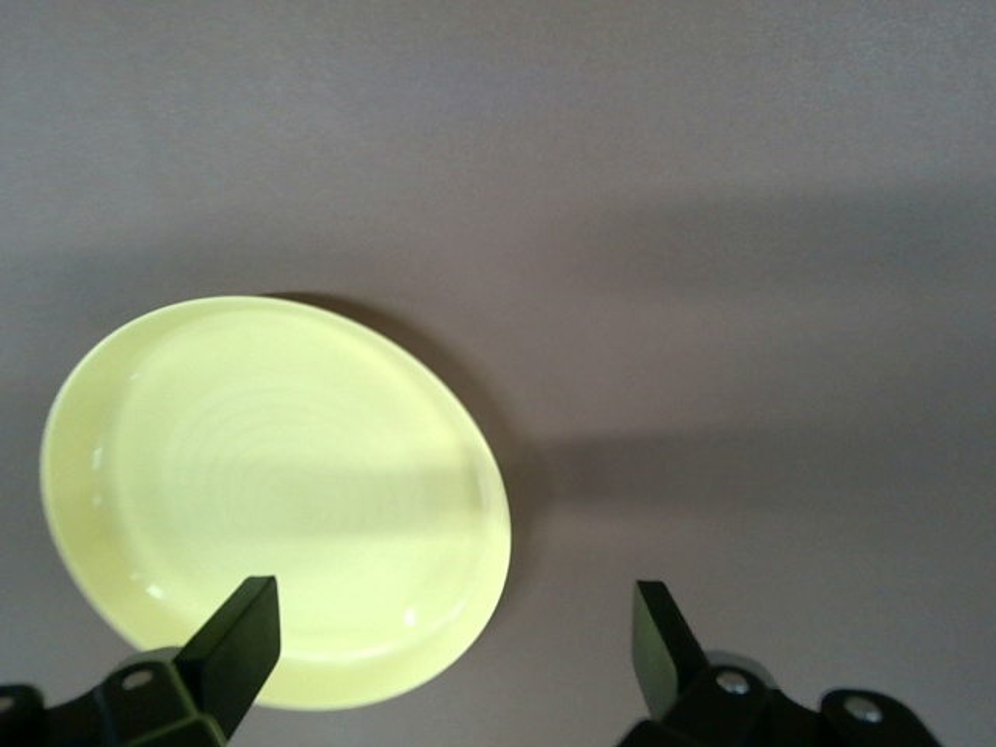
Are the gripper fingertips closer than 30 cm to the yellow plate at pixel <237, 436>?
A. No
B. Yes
B
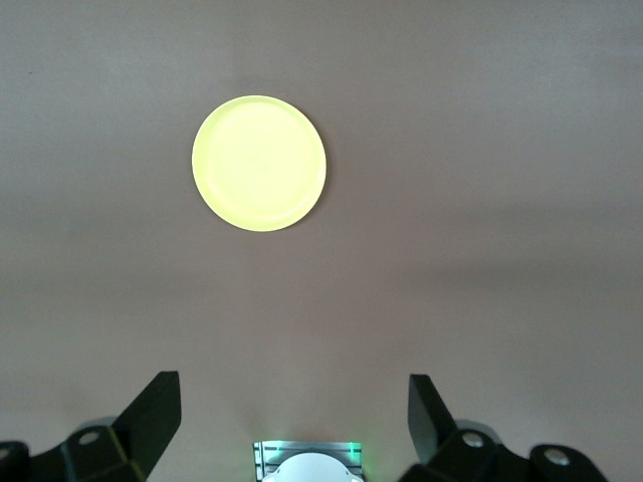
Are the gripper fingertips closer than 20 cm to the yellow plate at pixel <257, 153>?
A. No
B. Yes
A
